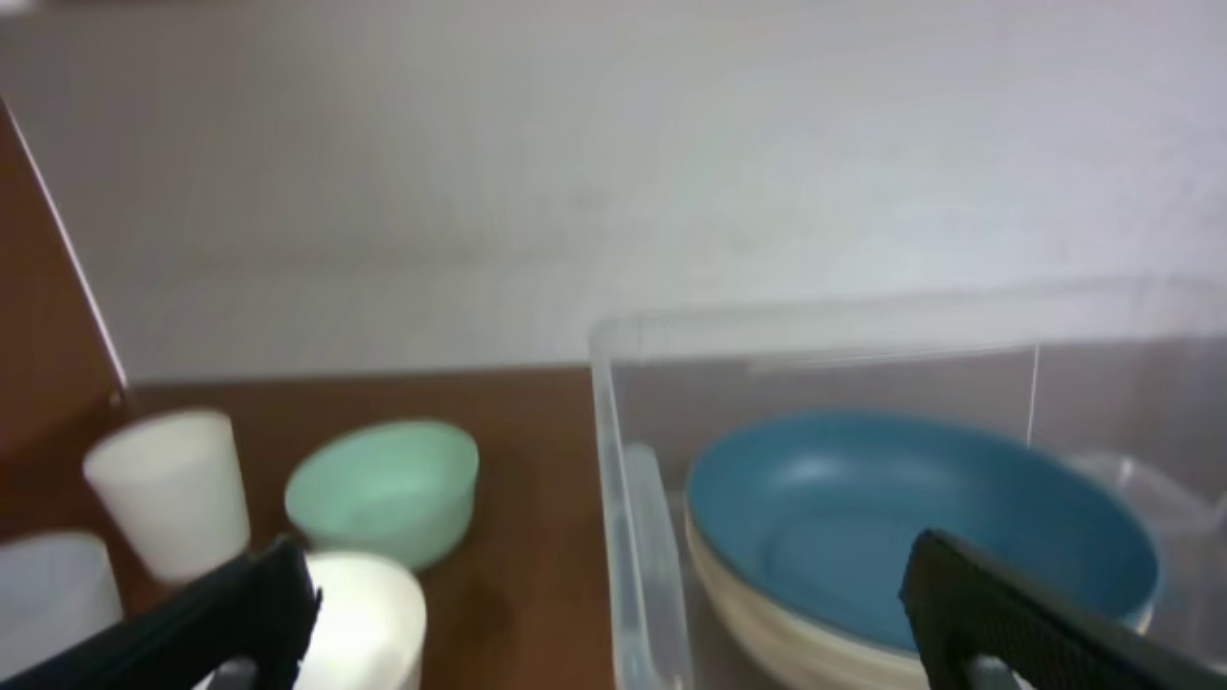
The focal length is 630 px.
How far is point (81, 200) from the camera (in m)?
0.604
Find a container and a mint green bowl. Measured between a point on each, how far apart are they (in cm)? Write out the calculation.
Container: pixel (1080, 367), depth ≈ 40.5 cm
Mint green bowl: pixel (380, 487), depth ≈ 44.4 cm
Difference in the image plane ≈ 48.2 cm
Depth difference = 44.4 − 40.5 = 3.9 cm
Distance = √(difference in the image plane² + depth difference²) = √(48.2² + 3.9²) = 48.4 cm
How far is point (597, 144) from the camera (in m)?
0.574
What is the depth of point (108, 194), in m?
0.601
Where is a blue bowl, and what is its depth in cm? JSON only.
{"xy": [819, 489], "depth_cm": 37.7}
